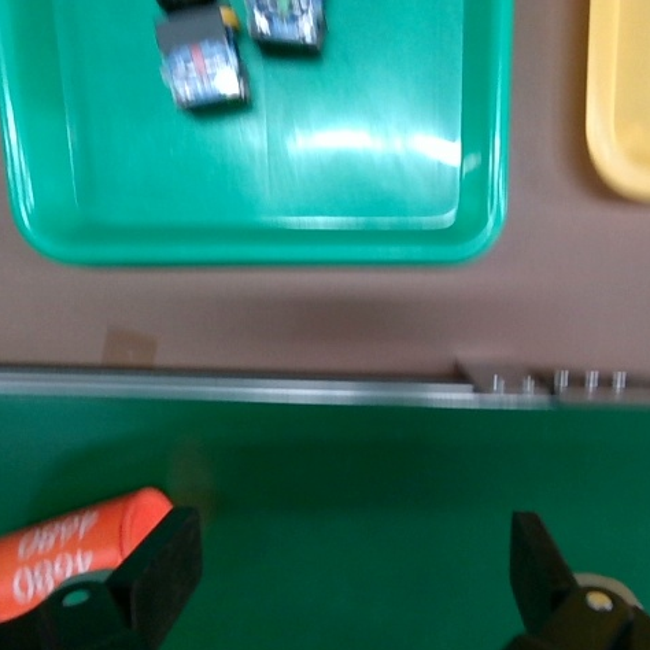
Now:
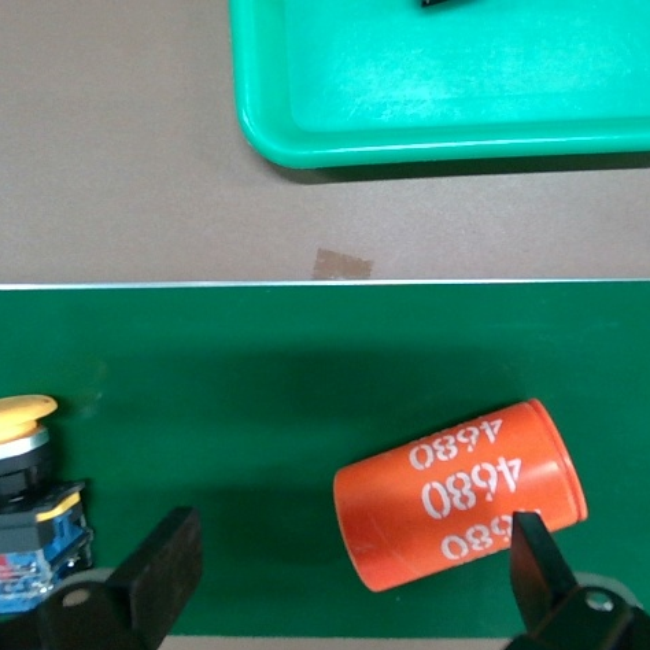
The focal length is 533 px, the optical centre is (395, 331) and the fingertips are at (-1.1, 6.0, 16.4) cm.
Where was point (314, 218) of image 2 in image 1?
[103, 300]
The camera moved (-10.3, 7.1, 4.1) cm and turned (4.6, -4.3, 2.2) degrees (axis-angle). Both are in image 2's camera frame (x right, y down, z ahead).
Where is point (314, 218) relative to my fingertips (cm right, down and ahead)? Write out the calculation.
Match in image 1: (103, 300)
Lens distortion: small
Corrected for the turn = (103, 300) rotated by (-4.6, 4.3, -2.2) degrees = (153, 353)
Parallax in x = 153 - 314 = -161 px
Pixels from centre = 153 - 395 = -242 px
Depth = (focal length * move right - pixels from centre * move ahead) / parallax = (533 * (-10.3) - (-242) * 4.1) / (-161) = (-5489.9 - (-992.2)) / (-161) = -4497.7 / (-161) = 27.9 cm
Right of the camera = (x - centre x) * depth / focal length = (314 - 395) * 27.9 / 533 = -4.2 cm
Down from the camera = (y - centre y) * depth / focal length = (218 - 331) * 27.9 / 533 = -5.9 cm
From the fingertips = (right, down, depth) - fingertips = (-4.2, -5.9, 27.9) - (-1.1, 6.0, 16.4) = (-3.1, -11.9, 11.5) cm
Between the fingers? no
